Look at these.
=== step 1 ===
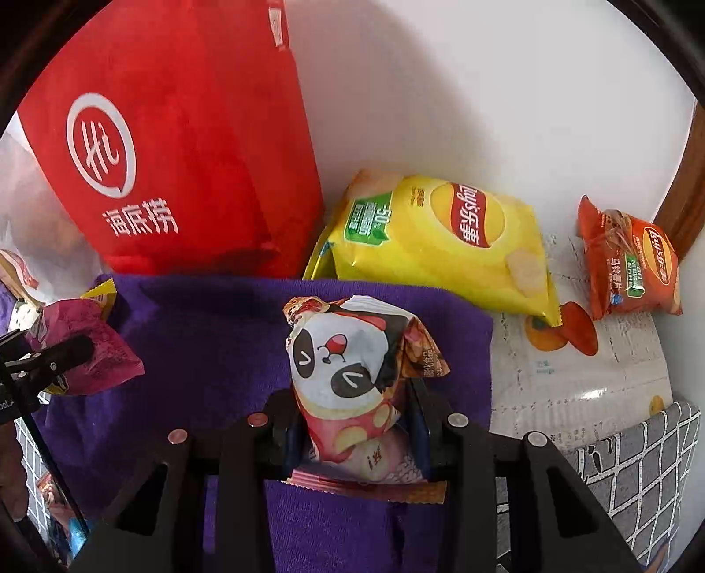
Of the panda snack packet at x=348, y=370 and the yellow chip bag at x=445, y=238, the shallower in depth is the panda snack packet.
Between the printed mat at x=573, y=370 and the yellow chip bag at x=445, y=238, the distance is 14 centimetres.
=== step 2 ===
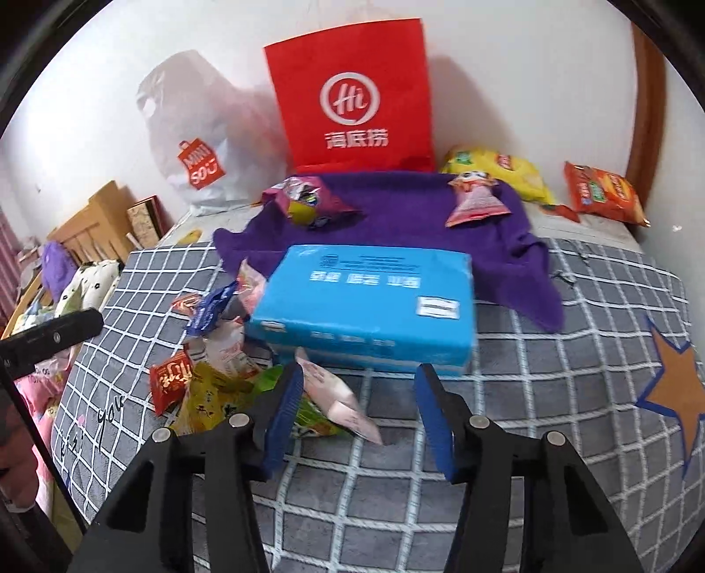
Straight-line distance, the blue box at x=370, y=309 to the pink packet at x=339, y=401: 6 centimetres.
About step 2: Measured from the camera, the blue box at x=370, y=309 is 18 centimetres away.
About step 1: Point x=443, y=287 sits 17 centimetres from the camera.
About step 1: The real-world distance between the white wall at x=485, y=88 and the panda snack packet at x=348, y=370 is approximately 23 centimetres.
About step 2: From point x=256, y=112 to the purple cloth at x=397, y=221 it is 33 centimetres.
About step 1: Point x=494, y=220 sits 18 centimetres from the camera.
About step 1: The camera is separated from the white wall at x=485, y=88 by 15 centimetres.
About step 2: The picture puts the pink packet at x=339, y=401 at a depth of 15 centimetres.
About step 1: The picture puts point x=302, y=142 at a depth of 18 centimetres.
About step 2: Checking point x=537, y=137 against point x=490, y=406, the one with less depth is point x=490, y=406.
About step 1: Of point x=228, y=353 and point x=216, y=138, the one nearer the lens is point x=216, y=138.
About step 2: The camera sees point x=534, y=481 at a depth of 5 centimetres.
